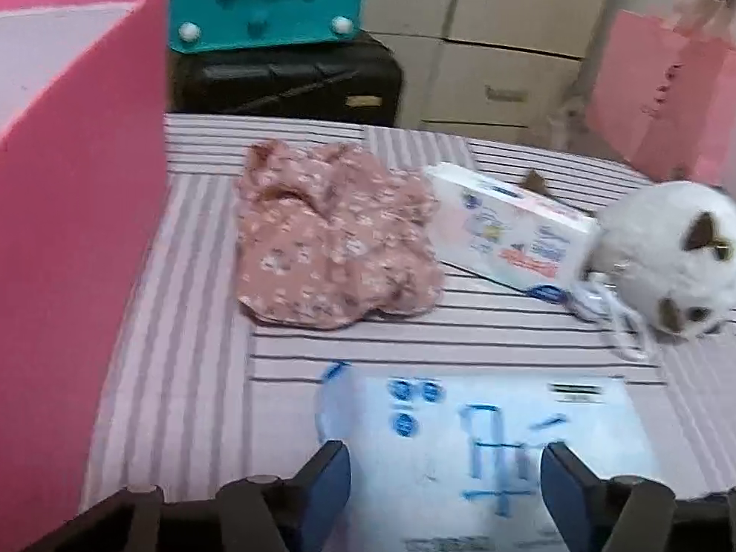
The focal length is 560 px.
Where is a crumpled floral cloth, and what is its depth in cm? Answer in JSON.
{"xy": [330, 236], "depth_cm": 21.0}
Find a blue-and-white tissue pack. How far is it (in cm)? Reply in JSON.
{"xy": [478, 469], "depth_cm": 15.7}
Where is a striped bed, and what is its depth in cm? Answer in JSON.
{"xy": [198, 387], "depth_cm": 18.4}
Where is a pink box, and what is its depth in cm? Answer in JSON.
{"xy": [26, 252], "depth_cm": 10.5}
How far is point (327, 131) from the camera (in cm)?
33.2
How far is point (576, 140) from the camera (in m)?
1.111
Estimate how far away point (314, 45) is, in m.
0.756
